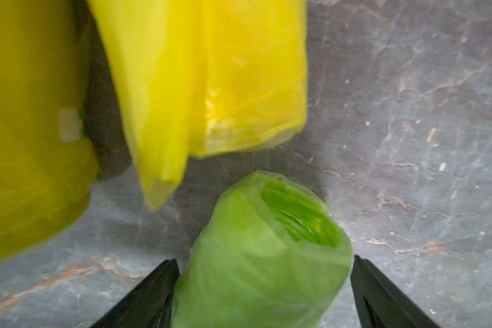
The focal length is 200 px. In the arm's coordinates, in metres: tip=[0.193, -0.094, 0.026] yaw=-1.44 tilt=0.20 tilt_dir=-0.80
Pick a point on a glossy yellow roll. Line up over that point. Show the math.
Glossy yellow roll: at (34, 168)
Spot straight below the gripper: (256, 243)
Gap right in the picture ≈ -0.061 m
Gap up in the picture ≈ 0.062 m
Picture right, in the arm's axes = (cos(yaw), sin(yaw)) = (cos(-1.44), sin(-1.44)) = (0.130, -0.991)
Picture up, in the arm's axes = (-sin(yaw), cos(yaw)) = (0.991, 0.130)
Move = gap right × picture right + gap up × picture up = -0.061 × (0.130, -0.991) + 0.062 × (0.991, 0.130) = (0.054, 0.069) m
New position = tip + move = (0.193, -0.094) + (0.054, 0.069) = (0.247, -0.025) m
Length of the move = √(0.054² + 0.069²) = 0.088 m
Lined up before the move (within 0.02 m)? 0.088 ≥ 0.02, so no
